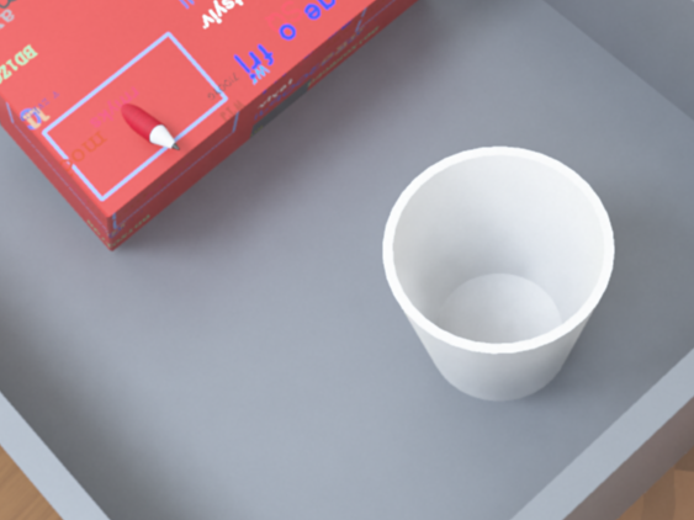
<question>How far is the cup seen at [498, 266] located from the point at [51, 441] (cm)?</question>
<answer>About 18.5 cm.</answer>
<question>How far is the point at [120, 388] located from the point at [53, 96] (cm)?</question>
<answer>About 11.6 cm.</answer>
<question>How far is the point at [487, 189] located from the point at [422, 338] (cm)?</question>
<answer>About 6.0 cm.</answer>
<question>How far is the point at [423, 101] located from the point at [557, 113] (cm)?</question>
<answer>About 5.6 cm.</answer>
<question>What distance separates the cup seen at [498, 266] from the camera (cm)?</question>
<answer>About 58.4 cm.</answer>
